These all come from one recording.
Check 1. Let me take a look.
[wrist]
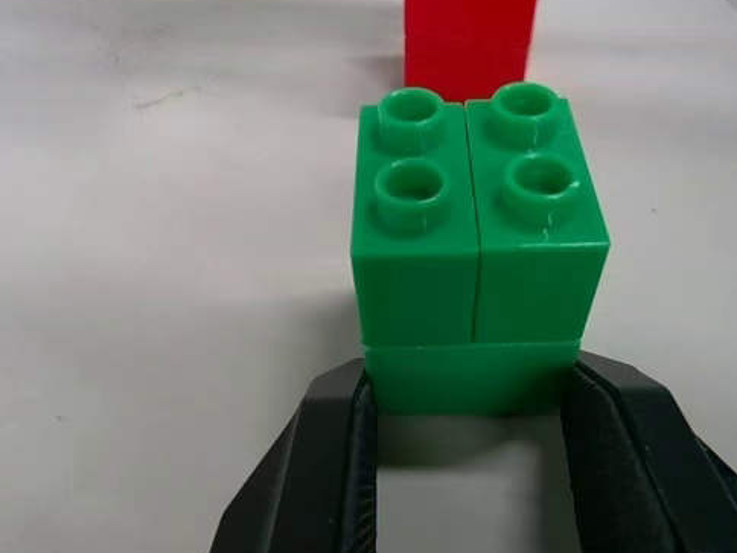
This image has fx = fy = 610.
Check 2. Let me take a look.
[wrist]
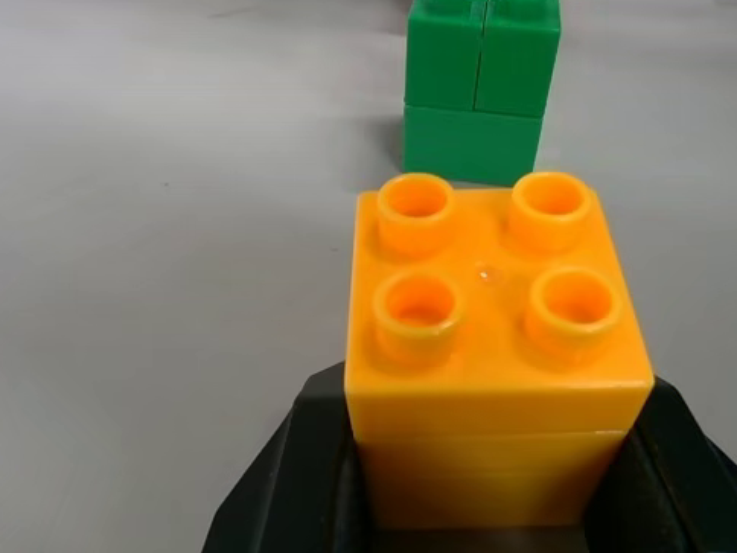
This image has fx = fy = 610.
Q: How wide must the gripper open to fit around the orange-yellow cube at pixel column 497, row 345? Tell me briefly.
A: Around 0.033 m, I'd say.
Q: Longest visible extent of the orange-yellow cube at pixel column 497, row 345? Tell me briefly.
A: Around 0.047 m long.
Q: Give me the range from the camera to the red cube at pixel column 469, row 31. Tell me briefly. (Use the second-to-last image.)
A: Roughly 0.135 m.
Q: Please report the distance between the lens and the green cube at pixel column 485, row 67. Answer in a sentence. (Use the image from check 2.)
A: I'd estimate 0.123 m.
